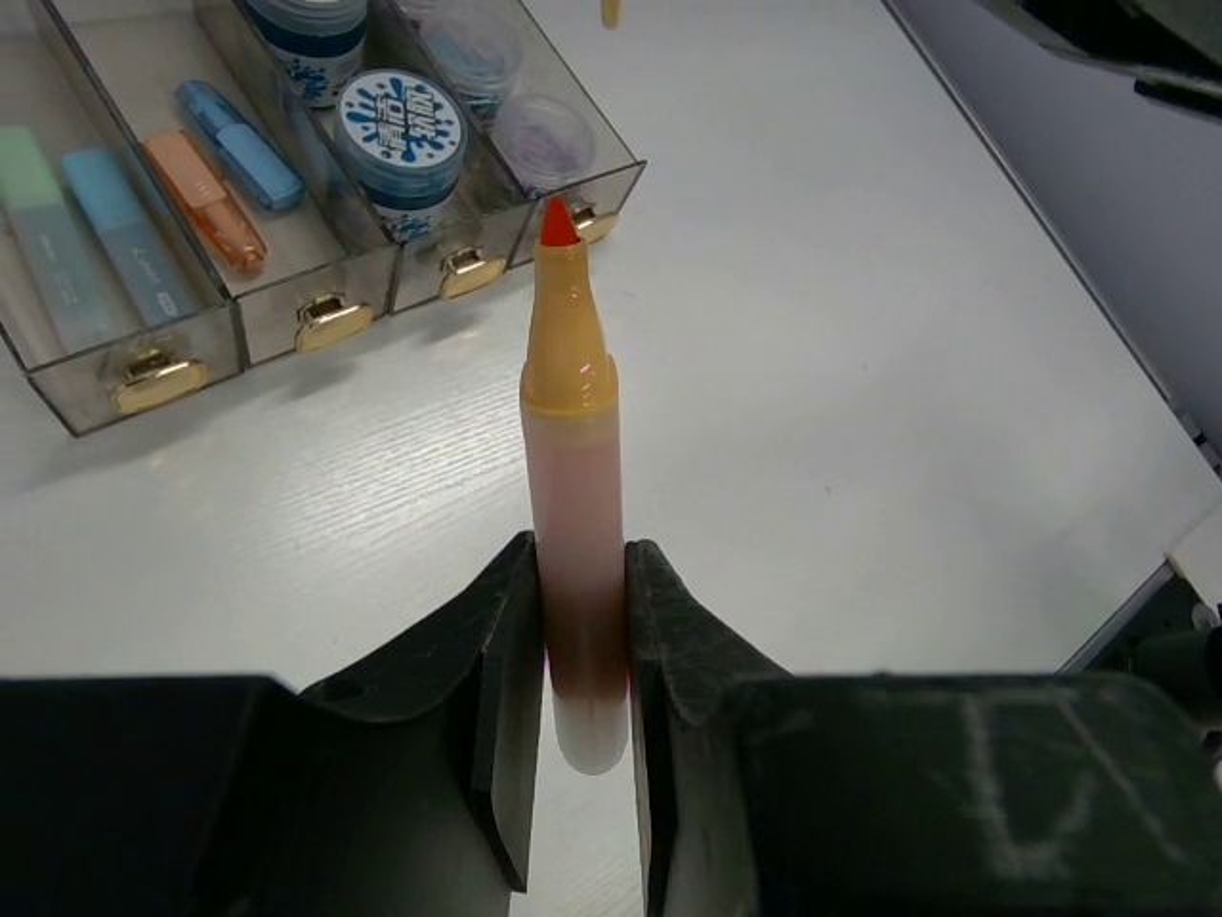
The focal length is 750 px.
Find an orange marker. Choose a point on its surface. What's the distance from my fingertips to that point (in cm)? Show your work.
Where the fingertips would meet: at (586, 551), depth ~ 14.9 cm
Orange marker: at (197, 190), depth ~ 37.4 cm
Forward = object depth - fingertip depth = 37.4 - 14.9 = 22.5 cm
Right of the fingertips ~ -20.6 cm
Down from the fingertips ~ -15.8 cm
Straight-line distance = sqrt(forward**2 + right**2 + down**2) = sqrt(22.5**2 + (-20.6)**2 + (-15.8)**2) = 34.4 cm
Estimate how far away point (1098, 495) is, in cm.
56.7
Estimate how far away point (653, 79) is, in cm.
54.8
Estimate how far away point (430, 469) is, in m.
0.385
